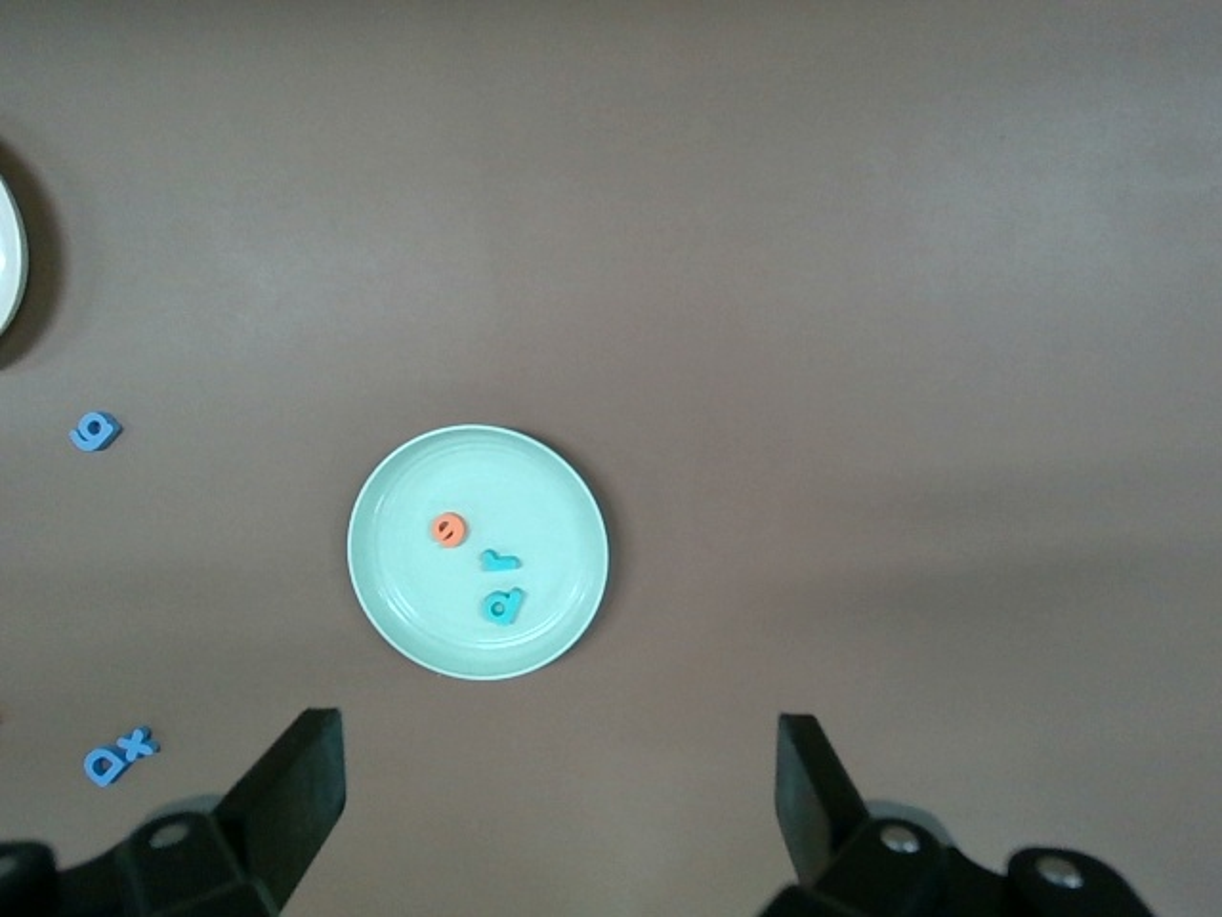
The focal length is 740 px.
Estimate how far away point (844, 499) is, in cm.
56.6
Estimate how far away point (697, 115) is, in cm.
52.7
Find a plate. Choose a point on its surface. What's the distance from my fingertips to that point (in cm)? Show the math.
Where the fingertips would meet: pixel (567, 730), depth ≈ 16.4 cm
Plate: pixel (472, 612), depth ≈ 58.4 cm
Ahead = object depth − fingertip depth = 58.4 − 16.4 = 42.0 cm
Right of the fingertips ≈ -10.2 cm
Down from the fingertips ≈ 6.0 cm
Total distance = √(ahead² + right² + down²) = √(42.0² + (-10.2)² + 6.0²) = 43.6 cm
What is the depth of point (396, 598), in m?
0.58
